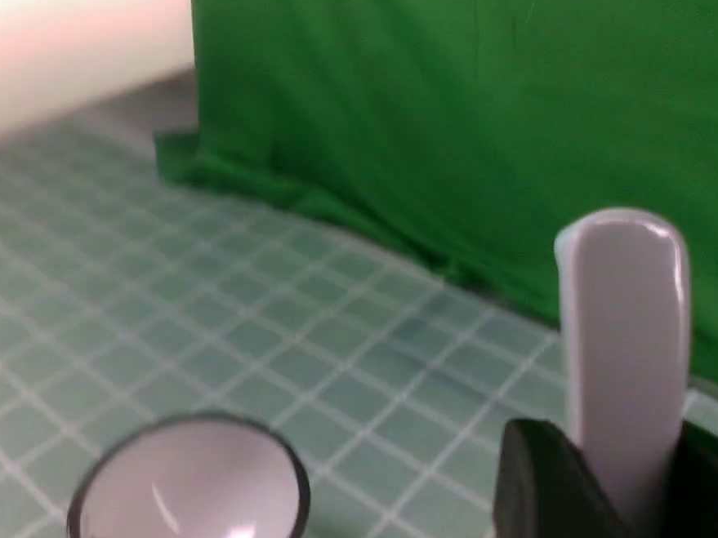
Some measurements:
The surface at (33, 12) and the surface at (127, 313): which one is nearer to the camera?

the surface at (127, 313)

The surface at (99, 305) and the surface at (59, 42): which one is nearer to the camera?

the surface at (99, 305)

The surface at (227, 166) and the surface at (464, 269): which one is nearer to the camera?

the surface at (464, 269)

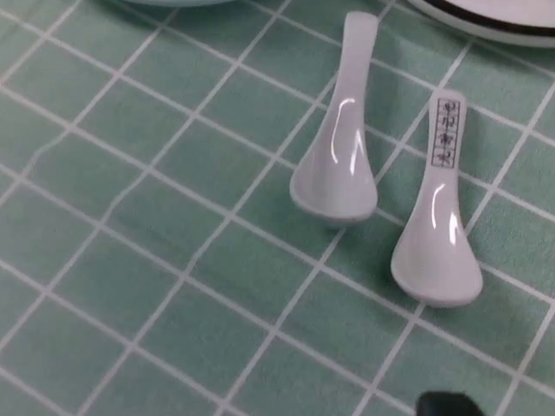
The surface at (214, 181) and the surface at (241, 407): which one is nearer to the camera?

the surface at (241, 407)

